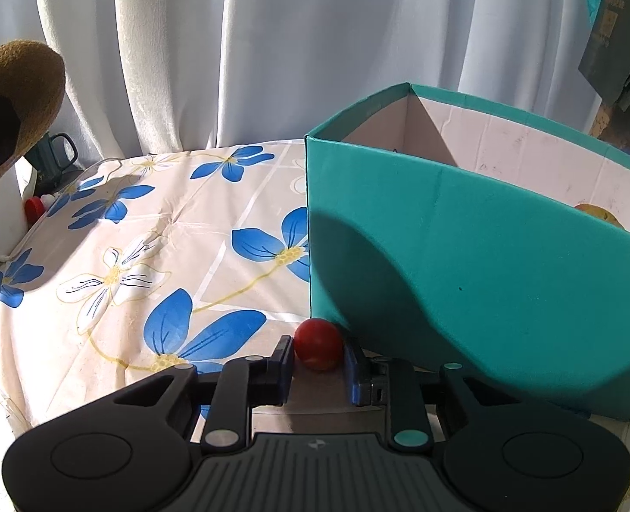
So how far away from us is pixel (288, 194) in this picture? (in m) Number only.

0.309

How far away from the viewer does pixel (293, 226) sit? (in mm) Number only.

266

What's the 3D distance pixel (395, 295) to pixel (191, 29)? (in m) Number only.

0.397

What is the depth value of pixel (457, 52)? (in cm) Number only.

37.1

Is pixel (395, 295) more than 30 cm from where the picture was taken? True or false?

false

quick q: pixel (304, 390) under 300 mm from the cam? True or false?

true

